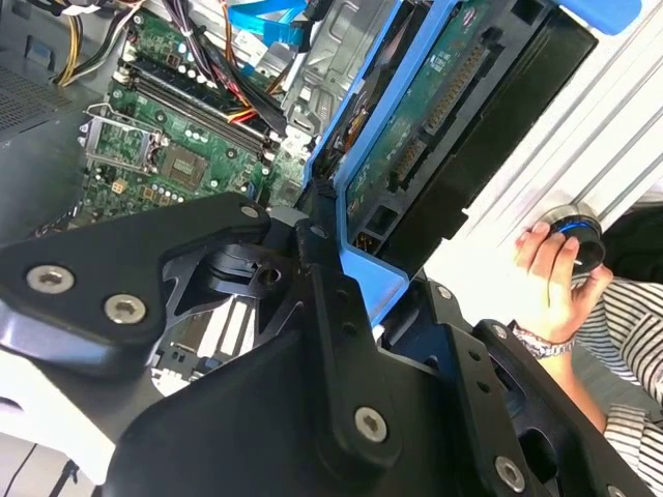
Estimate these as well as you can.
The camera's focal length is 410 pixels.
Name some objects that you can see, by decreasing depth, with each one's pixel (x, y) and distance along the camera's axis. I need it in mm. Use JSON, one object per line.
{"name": "silver wristwatch", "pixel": [538, 347], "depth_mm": 503}
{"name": "green motherboard", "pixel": [146, 152], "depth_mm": 412}
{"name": "blue ribbon cable", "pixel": [244, 17], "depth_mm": 210}
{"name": "green motherboard", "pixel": [419, 104], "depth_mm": 114}

